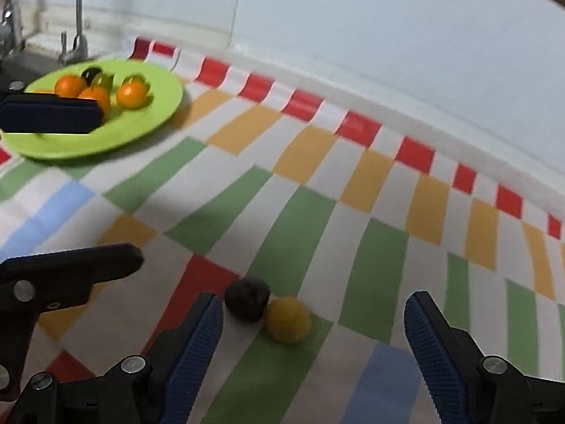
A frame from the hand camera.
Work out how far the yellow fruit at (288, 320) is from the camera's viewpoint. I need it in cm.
around 18.8 centimetres

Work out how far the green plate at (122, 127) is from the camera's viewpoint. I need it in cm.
around 29.9 centimetres

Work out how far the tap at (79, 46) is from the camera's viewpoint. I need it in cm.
around 37.6 centimetres

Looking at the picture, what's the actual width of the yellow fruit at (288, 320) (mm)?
around 27 millimetres

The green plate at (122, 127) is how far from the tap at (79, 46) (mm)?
around 230 millimetres

